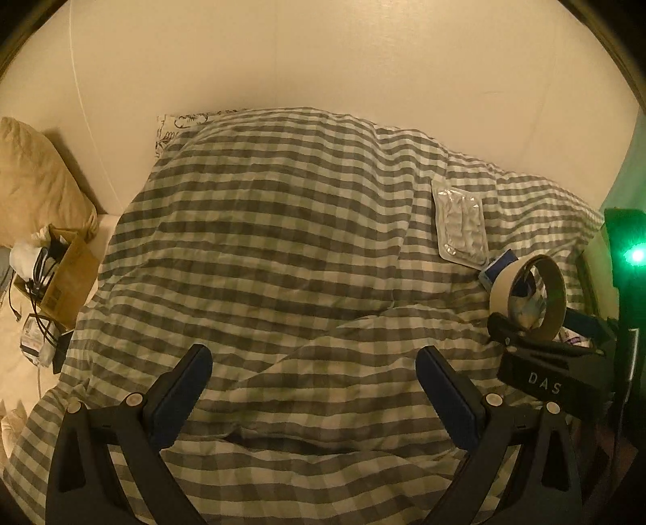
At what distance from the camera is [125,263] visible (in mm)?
177

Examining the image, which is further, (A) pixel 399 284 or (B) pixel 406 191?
(B) pixel 406 191

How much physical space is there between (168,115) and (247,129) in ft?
0.659

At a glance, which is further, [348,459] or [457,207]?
[457,207]

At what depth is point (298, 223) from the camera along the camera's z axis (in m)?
0.180

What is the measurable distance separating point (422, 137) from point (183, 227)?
25.9 cm

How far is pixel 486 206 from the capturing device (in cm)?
22.1

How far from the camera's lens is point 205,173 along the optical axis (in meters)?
0.179

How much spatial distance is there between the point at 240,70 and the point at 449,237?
313mm

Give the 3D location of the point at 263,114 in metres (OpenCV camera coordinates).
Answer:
(-0.055, -0.168, 0.217)

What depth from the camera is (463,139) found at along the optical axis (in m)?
0.267

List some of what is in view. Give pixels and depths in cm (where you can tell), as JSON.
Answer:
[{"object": "blister pack", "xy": [460, 226], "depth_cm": 20.6}, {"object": "white wall", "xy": [323, 61], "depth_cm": 21.5}, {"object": "beige pillow", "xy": [32, 182]}, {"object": "ring", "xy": [525, 295]}]

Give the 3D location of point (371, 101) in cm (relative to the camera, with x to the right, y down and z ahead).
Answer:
(7.0, -21.8, 25.2)

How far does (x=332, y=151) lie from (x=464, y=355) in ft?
0.654

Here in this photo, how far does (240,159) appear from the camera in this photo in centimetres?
18.4

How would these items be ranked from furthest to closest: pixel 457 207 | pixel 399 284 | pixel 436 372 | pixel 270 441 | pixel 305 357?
pixel 457 207
pixel 399 284
pixel 305 357
pixel 270 441
pixel 436 372

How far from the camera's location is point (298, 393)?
130mm

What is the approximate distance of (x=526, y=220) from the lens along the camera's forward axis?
21.2 cm
